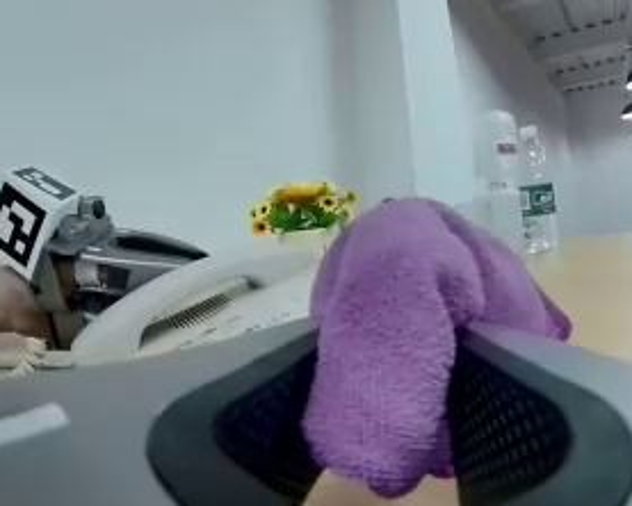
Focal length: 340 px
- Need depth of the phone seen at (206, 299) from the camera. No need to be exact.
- 0.29 meters
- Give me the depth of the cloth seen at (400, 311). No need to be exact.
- 0.09 meters
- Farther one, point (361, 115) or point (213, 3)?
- Point (361, 115)
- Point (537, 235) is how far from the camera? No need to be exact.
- 0.53 meters
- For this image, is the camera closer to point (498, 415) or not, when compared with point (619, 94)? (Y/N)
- Y
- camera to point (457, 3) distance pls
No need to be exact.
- 2.09 meters
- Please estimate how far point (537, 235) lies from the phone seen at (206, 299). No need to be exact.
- 0.53 meters
